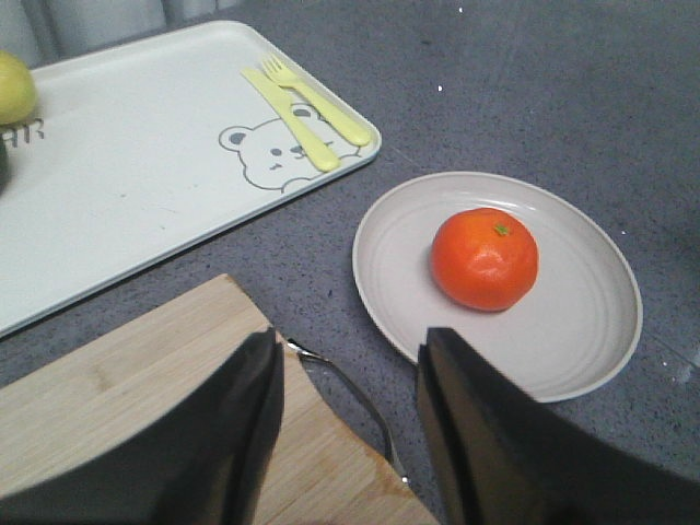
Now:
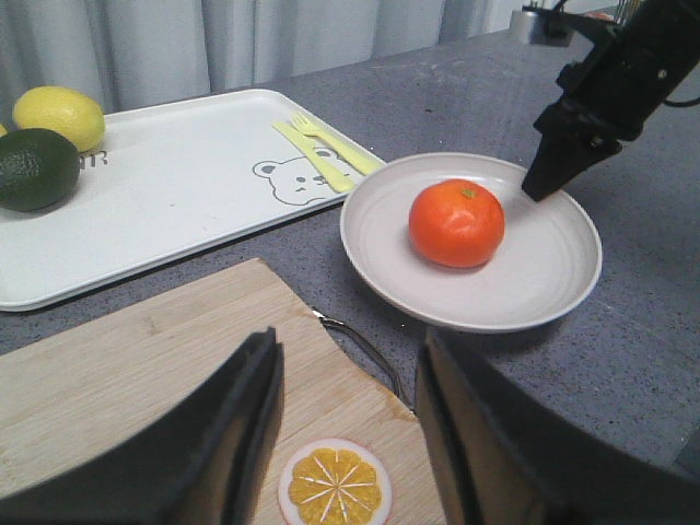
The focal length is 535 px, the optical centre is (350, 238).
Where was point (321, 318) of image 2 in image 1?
[300, 356]
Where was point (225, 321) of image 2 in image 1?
[189, 366]
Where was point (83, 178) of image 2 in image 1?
[16, 160]
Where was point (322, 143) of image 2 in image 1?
[299, 98]
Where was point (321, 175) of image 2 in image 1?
[299, 145]
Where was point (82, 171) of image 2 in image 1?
[14, 150]
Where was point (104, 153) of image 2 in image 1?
[40, 122]
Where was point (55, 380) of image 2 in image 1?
out of view
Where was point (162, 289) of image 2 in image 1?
[116, 315]
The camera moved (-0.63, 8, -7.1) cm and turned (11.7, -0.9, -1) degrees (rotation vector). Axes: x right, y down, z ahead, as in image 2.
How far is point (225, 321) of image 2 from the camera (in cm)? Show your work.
In image 1: (189, 366)
Lens distortion: small
Without the rotation = (189, 366) rotated by (-11.7, 0.9, 1) degrees = (183, 485)
Parallax in y = 485 - 321 = 164 px
Pixels from centre = 485 - 238 = 247 px
Depth = (focal length · move down - pixels from centre · move ahead) / parallax = (535 · 8 - 247 · (-7.1)) / 164 = (4280 - (-1753.7)) / 164 = 6033.7 / 164 = 36.8 cm
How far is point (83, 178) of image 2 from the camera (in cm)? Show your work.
In image 1: (16, 160)
Lens distortion: small
Without the rotation = (16, 160) rotated by (-11.7, 0.9, 1) degrees = (31, 264)
Parallax in y = 264 - 178 = 86 px
Pixels from centre = 264 - 238 = 26 px
Depth = (focal length · move down - pixels from centre · move ahead) / parallax = (535 · 8 - 26 · (-7.1)) / 86 = (4280 - (-184.6)) / 86 = 4464.6 / 86 = 51.9 cm
